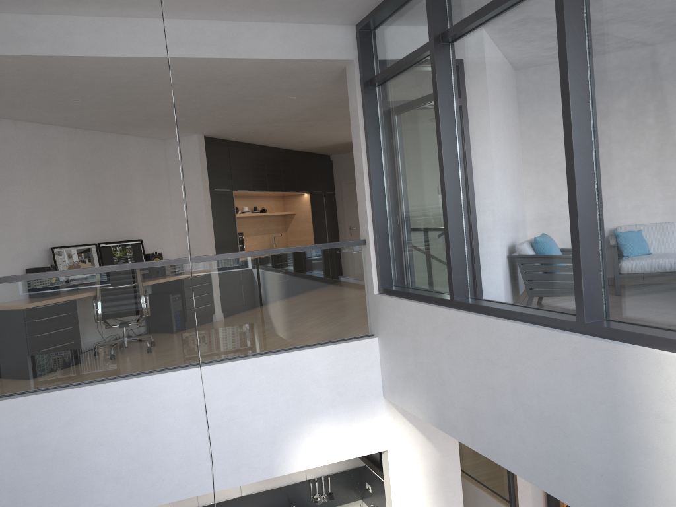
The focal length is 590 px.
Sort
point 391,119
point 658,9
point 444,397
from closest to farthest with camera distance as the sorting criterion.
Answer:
point 658,9 → point 444,397 → point 391,119

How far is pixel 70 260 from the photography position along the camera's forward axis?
22.2 ft

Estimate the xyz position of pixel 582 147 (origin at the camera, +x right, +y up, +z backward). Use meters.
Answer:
(1.23, 0.53, -2.94)

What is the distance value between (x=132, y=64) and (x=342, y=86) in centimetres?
224

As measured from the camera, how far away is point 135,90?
559 cm

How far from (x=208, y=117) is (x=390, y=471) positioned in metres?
4.59

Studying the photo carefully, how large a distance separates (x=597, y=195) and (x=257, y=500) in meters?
6.10

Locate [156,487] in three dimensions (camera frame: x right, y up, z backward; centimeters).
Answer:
(-145, -187, -468)

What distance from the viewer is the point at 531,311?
135 inches

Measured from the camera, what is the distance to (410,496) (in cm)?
549

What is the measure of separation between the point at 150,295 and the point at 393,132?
2.43m

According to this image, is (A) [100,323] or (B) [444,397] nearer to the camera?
(B) [444,397]

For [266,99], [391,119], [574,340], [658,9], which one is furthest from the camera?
[266,99]

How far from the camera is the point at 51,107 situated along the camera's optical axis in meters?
5.96

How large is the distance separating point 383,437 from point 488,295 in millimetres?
2091

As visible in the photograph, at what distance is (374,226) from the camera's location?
5.26 m

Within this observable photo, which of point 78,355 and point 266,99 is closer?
point 78,355

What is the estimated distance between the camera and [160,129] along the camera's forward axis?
25.2 ft

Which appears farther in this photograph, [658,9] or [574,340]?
[574,340]

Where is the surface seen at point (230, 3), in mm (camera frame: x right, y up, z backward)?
(-818, 1894, -4439)

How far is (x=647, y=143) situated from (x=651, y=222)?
36cm

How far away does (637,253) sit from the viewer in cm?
277

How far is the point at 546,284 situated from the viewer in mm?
3391
